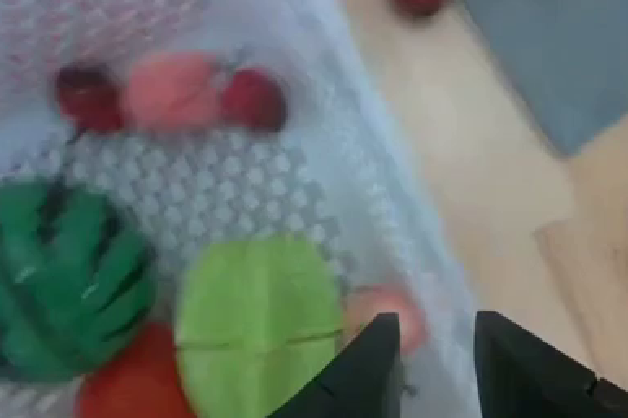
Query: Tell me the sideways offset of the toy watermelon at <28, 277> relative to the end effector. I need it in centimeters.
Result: 10.8 centimeters to the left
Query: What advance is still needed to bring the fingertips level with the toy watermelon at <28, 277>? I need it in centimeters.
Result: 3.4 centimeters
